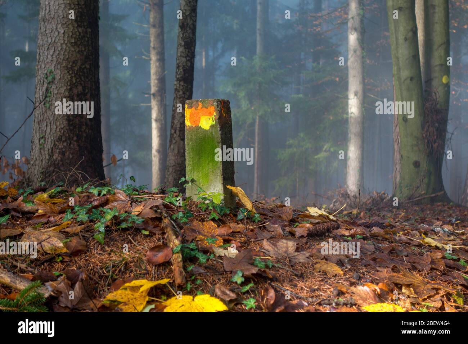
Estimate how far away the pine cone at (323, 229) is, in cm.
333.5
